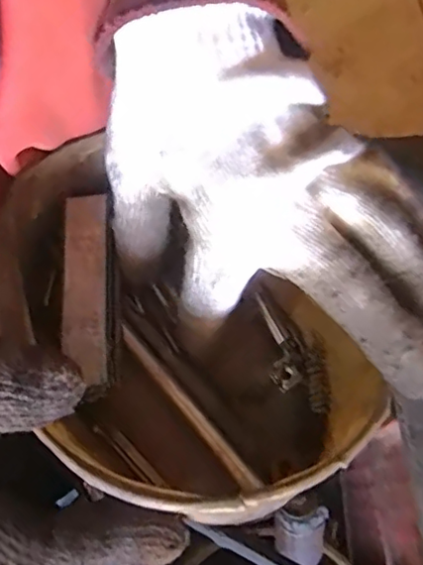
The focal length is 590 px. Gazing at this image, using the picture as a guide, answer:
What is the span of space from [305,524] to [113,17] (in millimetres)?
304

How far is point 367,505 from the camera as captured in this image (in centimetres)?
50.8

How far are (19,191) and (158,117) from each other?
75mm

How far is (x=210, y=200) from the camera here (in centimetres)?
22.6

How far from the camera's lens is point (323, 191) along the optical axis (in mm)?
246

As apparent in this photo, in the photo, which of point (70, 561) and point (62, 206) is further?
point (62, 206)

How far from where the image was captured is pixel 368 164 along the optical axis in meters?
0.26

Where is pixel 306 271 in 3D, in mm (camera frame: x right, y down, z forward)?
(39, -5, 239)

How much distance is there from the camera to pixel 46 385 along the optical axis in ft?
0.70

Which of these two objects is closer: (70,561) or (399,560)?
(70,561)

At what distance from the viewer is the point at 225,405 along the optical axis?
268 millimetres

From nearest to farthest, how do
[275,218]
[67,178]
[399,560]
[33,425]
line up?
1. [33,425]
2. [275,218]
3. [67,178]
4. [399,560]

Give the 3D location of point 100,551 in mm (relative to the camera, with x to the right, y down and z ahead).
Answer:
(-43, 104, 226)

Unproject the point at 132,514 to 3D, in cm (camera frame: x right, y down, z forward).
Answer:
(-3.2, 9.3, 23.4)

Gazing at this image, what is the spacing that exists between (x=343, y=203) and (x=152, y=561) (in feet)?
0.54

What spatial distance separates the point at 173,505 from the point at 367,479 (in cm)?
35.0

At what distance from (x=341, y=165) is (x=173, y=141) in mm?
75

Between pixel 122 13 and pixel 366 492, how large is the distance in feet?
1.44

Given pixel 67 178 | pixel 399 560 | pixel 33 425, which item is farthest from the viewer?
pixel 399 560

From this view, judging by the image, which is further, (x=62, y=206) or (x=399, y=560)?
(x=399, y=560)

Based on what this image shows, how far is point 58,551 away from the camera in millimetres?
220

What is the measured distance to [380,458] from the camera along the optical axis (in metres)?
0.49

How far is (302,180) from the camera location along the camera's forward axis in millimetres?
238
